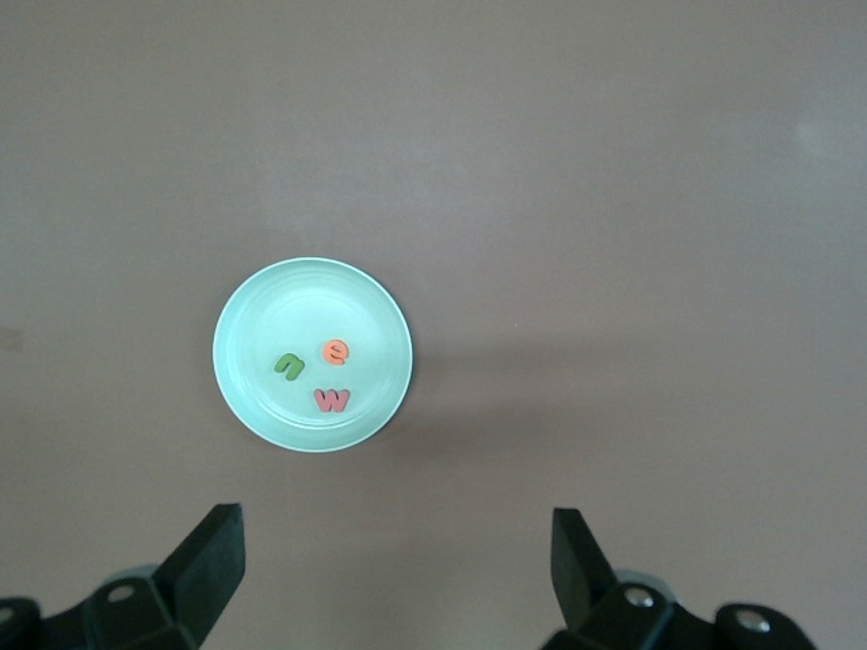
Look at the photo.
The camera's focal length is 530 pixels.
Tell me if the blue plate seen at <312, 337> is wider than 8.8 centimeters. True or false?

true

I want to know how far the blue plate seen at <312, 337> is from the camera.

Estimated at 21.3 inches.

